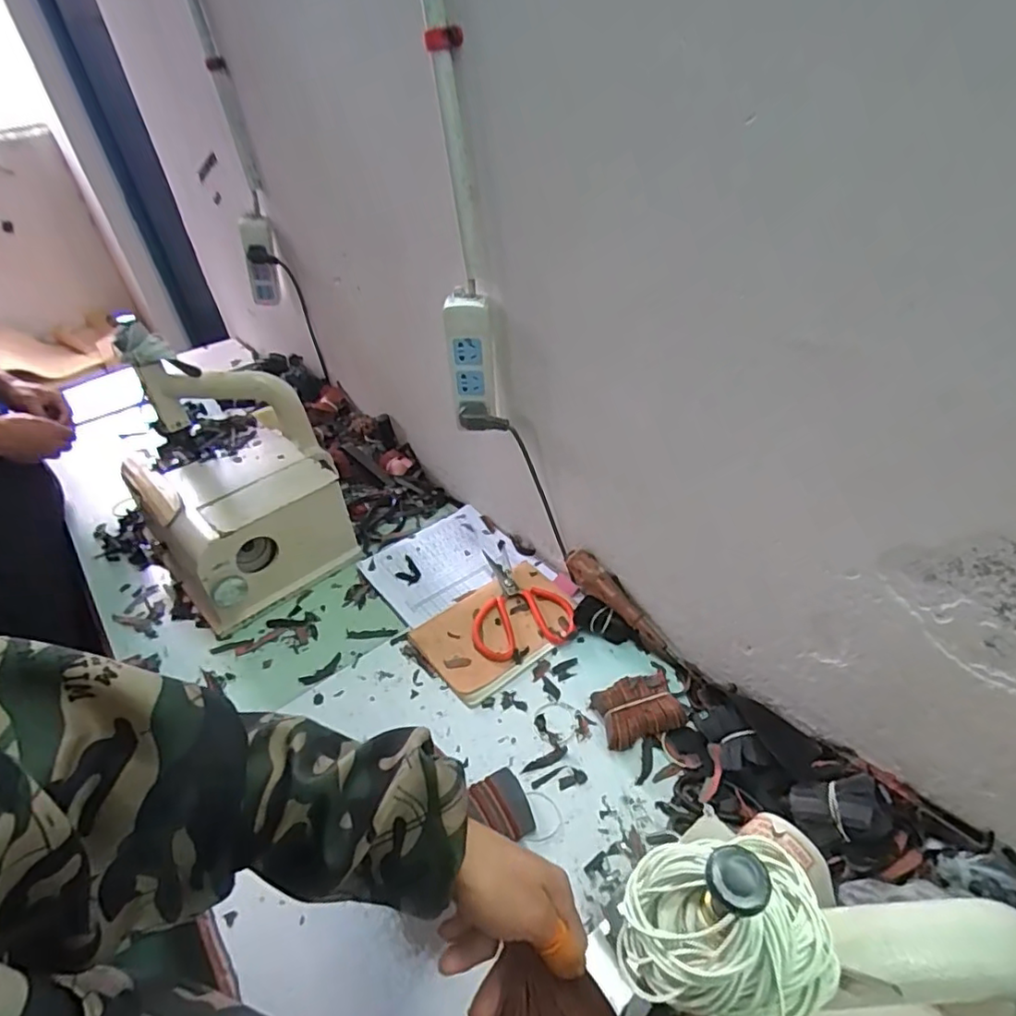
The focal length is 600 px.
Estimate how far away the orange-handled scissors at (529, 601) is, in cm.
82.9
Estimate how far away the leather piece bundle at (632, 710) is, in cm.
67.7
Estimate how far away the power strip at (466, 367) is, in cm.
72.9
